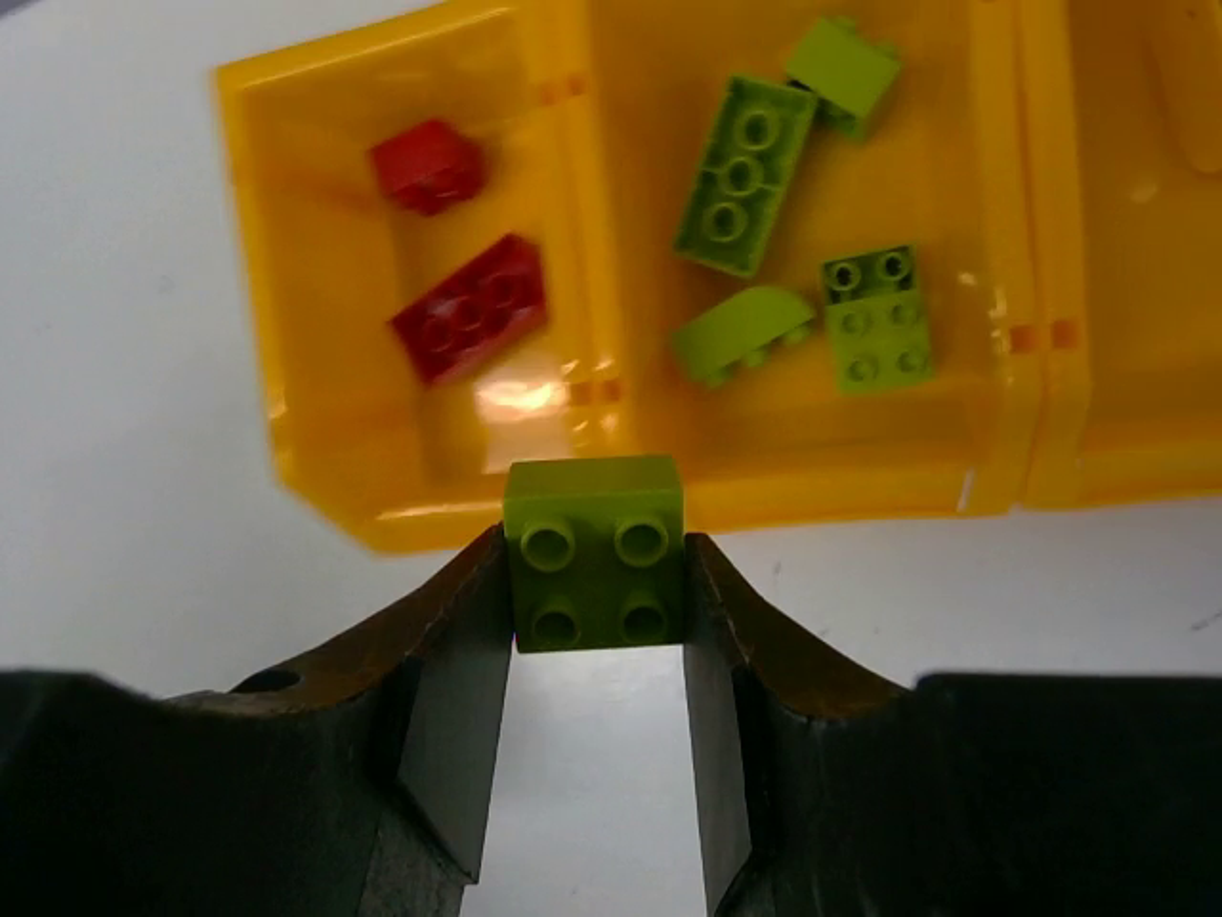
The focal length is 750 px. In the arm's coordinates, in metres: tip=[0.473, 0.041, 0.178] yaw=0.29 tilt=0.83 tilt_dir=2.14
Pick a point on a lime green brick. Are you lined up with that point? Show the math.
Lime green brick: at (592, 524)
Spot straight below the gripper: (599, 548)
Error right in the picture ≈ 0.004 m
Error up in the picture ≈ 0.008 m
Picture right, in the arm's axes = (cos(yaw), sin(yaw)) = (cos(0.29), sin(0.29)) = (0.958, 0.286)
Picture up, in the arm's axes = (-sin(yaw), cos(yaw)) = (-0.286, 0.958)
Move = error right × picture right + error up × picture up = 0.004 × (0.958, 0.286) + 0.008 × (-0.286, 0.958) = (0.002, 0.009) m
Target = tip + move = (0.473, 0.041) + (0.002, 0.009) = (0.475, 0.050) m
Distance to move = √(0.002² + 0.009²) = 0.009 m
Lined up (within 0.02 m)? 0.009 < 0.02, so yes
